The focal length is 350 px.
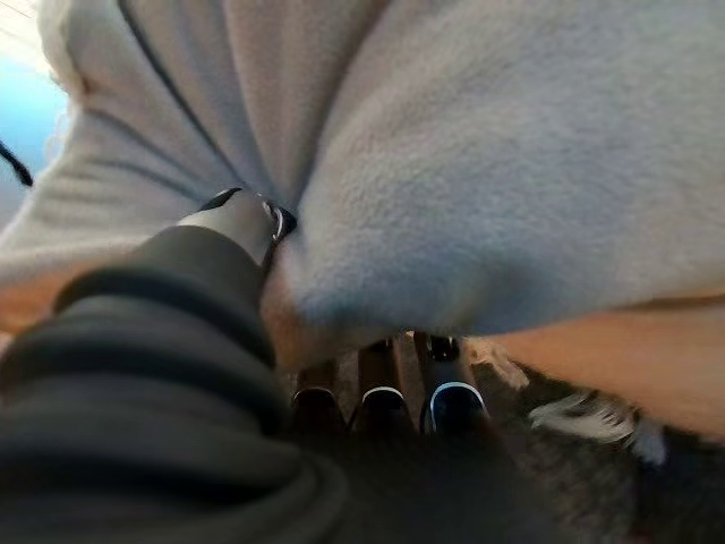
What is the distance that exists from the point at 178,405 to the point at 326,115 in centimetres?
6.6

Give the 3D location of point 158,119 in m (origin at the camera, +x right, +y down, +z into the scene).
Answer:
(-0.049, -0.036, 0.100)

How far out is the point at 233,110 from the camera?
9.3 centimetres

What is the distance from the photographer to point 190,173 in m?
0.102

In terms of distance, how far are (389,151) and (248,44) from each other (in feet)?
0.145

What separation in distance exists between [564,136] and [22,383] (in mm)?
84

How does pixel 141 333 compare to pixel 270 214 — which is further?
pixel 270 214

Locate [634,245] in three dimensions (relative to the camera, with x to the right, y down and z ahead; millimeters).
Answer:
(52, -1, 61)

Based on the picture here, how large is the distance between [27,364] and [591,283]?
8.6 centimetres

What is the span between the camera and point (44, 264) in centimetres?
8.8

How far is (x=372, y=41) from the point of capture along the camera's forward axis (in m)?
0.072

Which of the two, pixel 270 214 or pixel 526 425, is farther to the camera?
pixel 526 425

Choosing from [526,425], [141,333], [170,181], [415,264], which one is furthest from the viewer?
[526,425]

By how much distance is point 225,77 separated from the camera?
0.091m

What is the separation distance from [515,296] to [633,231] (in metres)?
0.021

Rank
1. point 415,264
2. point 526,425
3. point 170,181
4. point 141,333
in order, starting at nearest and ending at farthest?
point 141,333 < point 415,264 < point 170,181 < point 526,425

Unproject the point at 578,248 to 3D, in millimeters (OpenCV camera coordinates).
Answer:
(42, 0, 61)

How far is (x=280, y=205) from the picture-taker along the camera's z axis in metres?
0.099

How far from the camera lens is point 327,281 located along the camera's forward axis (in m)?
0.071

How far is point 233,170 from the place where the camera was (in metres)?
0.099

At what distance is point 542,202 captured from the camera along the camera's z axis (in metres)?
0.060

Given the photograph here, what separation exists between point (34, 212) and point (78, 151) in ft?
0.067
